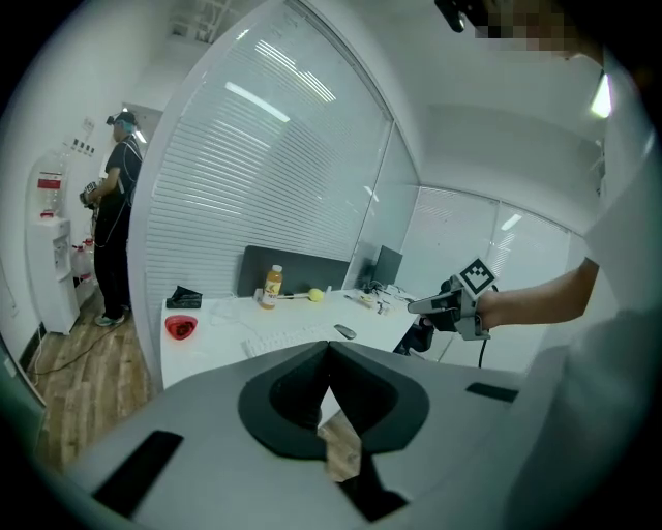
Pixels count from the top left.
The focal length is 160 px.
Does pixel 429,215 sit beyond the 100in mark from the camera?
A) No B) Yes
A

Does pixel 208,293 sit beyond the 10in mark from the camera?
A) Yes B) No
A

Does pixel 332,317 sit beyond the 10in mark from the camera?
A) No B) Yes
B

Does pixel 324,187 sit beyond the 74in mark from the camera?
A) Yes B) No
B

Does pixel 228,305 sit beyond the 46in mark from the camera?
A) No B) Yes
A

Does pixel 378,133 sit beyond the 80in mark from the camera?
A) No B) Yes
A

